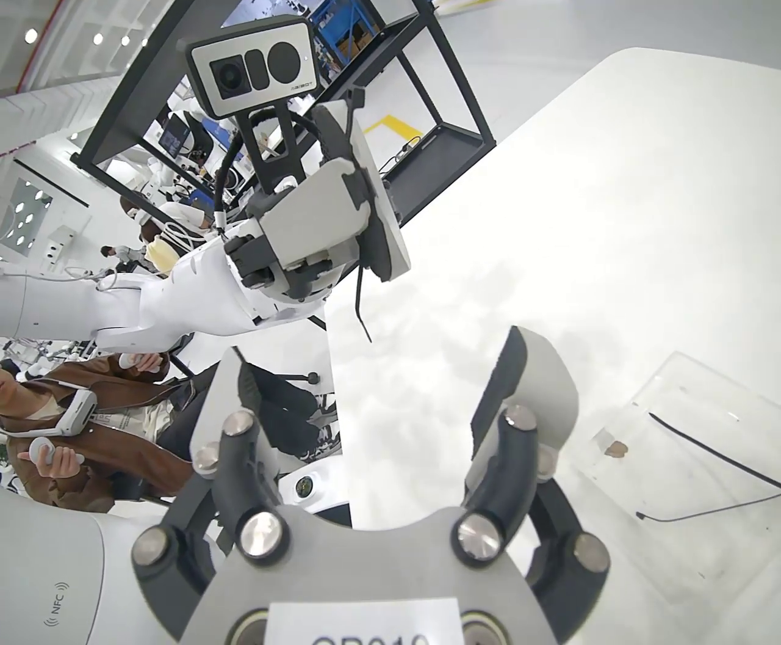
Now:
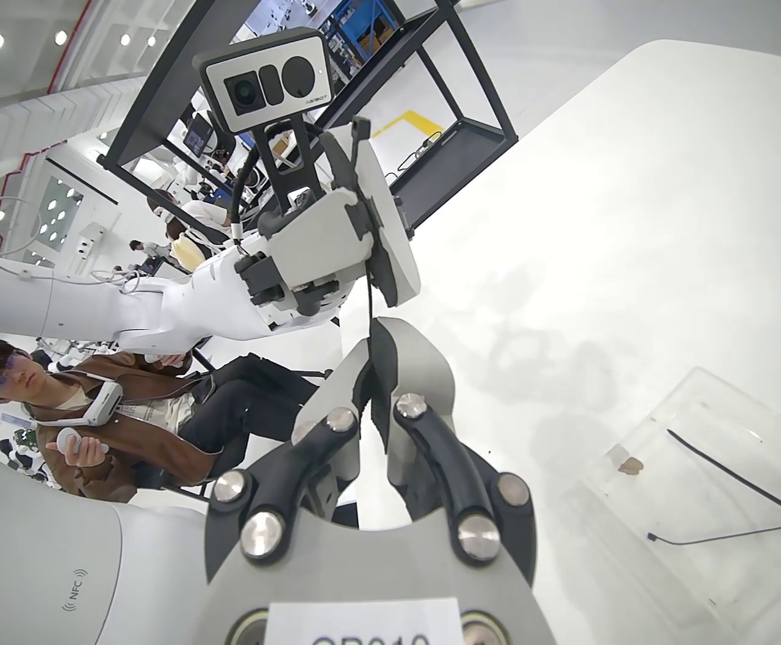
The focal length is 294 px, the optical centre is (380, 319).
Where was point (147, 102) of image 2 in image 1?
[123, 99]
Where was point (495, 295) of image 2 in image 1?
[481, 290]
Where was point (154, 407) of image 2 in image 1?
[131, 415]
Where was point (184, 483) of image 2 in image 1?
[164, 493]
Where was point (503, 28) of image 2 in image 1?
[481, 35]
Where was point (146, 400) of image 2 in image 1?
[121, 409]
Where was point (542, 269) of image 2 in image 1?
[525, 264]
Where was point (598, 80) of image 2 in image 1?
[574, 84]
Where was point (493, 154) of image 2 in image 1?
[473, 158]
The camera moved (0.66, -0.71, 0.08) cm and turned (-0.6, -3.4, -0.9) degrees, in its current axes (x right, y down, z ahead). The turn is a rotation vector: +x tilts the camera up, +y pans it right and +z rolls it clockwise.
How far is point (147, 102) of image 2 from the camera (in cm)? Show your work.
Same point in image 1: (123, 99)
Lens distortion: too large to triangulate
Estimated depth ≈ 55.3 cm
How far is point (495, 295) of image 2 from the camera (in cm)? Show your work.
Same point in image 1: (481, 290)
Lens distortion: small
Without the rotation = (481, 290) rotated by (0.6, 3.4, 0.9) degrees = (502, 288)
Parallax in x = 502 − 495 = 7 px, too small to triangulate
Estimated depth ≈ 31.8 cm
